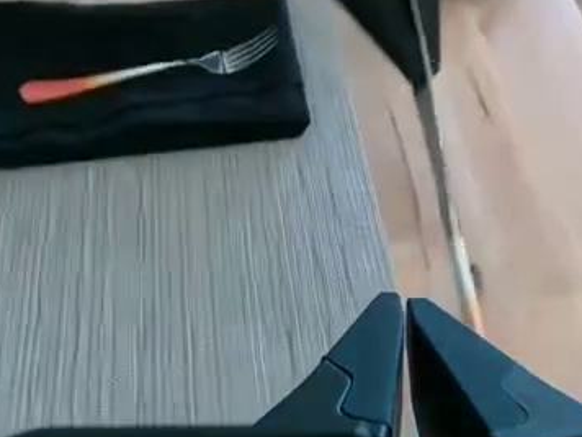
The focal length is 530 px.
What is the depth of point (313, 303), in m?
0.297
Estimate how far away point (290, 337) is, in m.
0.286
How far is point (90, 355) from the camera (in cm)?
27.5
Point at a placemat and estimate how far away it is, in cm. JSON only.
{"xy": [226, 275], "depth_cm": 30.2}
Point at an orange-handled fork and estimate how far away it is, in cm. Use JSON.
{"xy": [79, 85], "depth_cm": 35.0}
